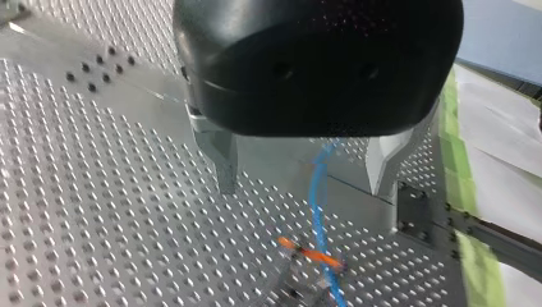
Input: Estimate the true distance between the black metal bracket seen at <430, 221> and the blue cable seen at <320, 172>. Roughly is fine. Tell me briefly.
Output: 16 cm
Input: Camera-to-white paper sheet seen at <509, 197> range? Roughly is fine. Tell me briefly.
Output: About 64 cm from the camera.
